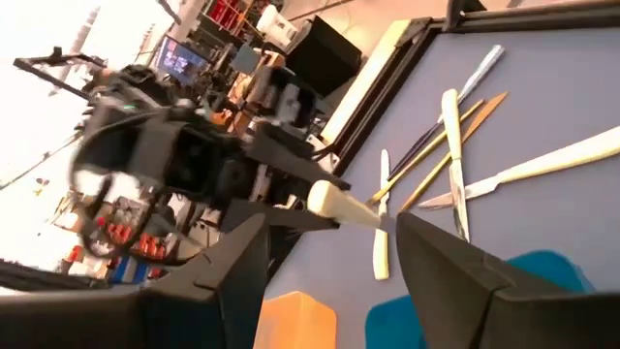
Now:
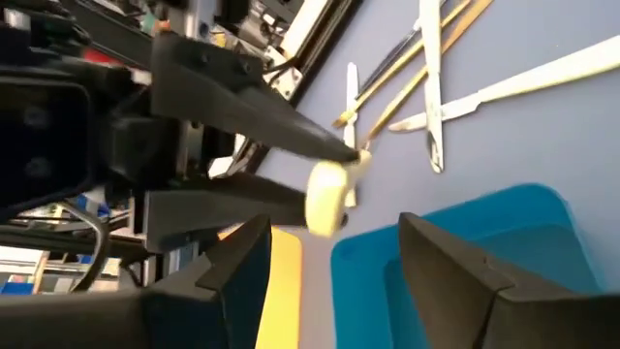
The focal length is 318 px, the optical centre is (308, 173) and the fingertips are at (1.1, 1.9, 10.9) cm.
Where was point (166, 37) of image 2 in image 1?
[261, 124]
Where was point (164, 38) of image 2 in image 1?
[260, 124]
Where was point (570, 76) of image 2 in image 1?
[576, 160]
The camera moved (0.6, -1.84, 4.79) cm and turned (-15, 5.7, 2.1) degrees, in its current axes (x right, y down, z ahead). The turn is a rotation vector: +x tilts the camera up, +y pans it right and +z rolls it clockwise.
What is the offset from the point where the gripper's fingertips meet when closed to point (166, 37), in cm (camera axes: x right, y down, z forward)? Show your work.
Same point in image 1: (261, 124)
Lens distortion: small
Corrected for the turn = (261, 124) rotated by (15, -5.7, -2.1) degrees = (219, 33)
Parallax in x = 219 - 166 = 53 px
Pixels from centre = 219 - 308 = -89 px
Depth = (focal length * move right - pixels from centre * move ahead) / parallax = (318 * 0.6 - (-89) * 4.79) / 53 = (190.8 - (-426.31)) / 53 = 617.11 / 53 = 11.6 cm
Right of the camera = (x - centre x) * depth / focal length = (166 - 308) * 11.6 / 318 = -5.2 cm
Down from the camera = (y - centre y) * depth / focal length = (37 - 173) * 11.6 / 318 = -5.0 cm
From the fingertips = (right, down, depth) - fingertips = (-5.2, -5.0, 11.6) - (1.1, 1.9, 10.9) = (-6.3, -6.9, 0.7) cm
Between the fingers? no
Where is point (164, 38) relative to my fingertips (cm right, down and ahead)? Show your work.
Same point in image 1: (260, 124)
Lens distortion: small
Corrected for the turn = (260, 124) rotated by (15, -5.7, -2.1) degrees = (218, 33)
Parallax in x = 218 - 164 = 54 px
Pixels from centre = 218 - 308 = -90 px
Depth = (focal length * move right - pixels from centre * move ahead) / parallax = (318 * 0.6 - (-90) * 4.79) / 54 = (190.8 - (-431.1)) / 54 = 621.9 / 54 = 11.5 cm
Right of the camera = (x - centre x) * depth / focal length = (164 - 308) * 11.5 / 318 = -5.2 cm
Down from the camera = (y - centre y) * depth / focal length = (38 - 173) * 11.5 / 318 = -4.9 cm
From the fingertips = (right, down, depth) - fingertips = (-5.2, -4.9, 11.5) - (1.1, 1.9, 10.9) = (-6.3, -6.8, 0.6) cm
Between the fingers? no
